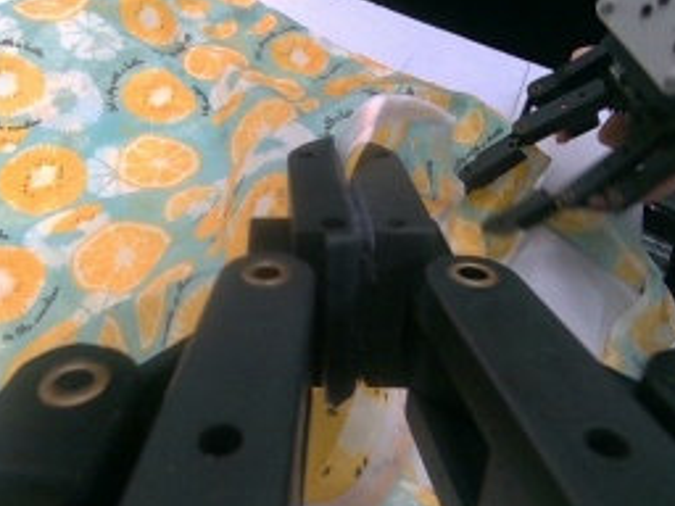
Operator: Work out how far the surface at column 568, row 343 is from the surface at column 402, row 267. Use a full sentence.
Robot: The vector from the surface at column 568, row 343 to the surface at column 402, row 267 has a length of 2.9 centimeters.
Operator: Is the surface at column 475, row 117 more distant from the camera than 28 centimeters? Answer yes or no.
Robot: yes
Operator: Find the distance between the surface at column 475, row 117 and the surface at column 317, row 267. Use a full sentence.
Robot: Taking depth into account, the surface at column 475, row 117 and the surface at column 317, row 267 are 33.9 centimeters apart.
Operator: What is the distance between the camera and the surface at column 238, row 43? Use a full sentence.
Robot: The distance from the camera to the surface at column 238, row 43 comes out to 41.9 centimeters.
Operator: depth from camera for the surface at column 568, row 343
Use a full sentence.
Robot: The surface at column 568, row 343 appears at a camera distance of 6.9 centimeters.
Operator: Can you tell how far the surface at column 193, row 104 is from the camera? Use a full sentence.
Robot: The distance from the camera to the surface at column 193, row 104 is 37.0 centimeters.
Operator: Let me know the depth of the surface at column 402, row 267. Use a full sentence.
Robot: Looking through the camera, the surface at column 402, row 267 is about 9.1 centimeters away.
